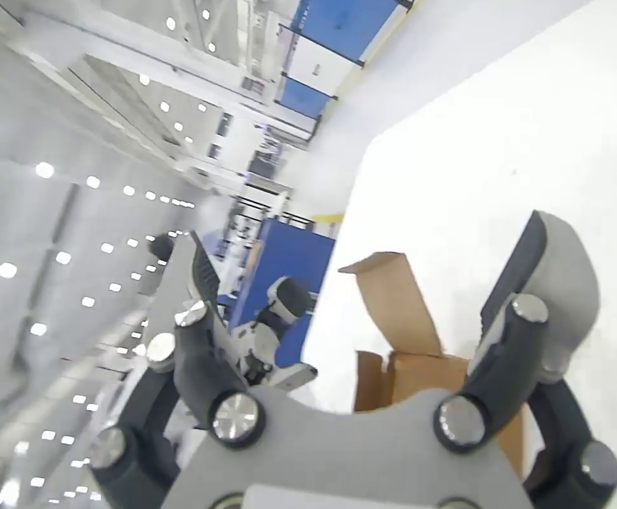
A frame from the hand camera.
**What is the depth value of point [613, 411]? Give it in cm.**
17.5 centimeters

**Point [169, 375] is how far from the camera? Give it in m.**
0.085 meters

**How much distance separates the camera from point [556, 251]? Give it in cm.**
7.1 centimeters

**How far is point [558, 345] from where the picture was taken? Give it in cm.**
6.9 centimeters

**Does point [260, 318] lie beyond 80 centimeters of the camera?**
No

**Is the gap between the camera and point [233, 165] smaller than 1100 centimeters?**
Yes

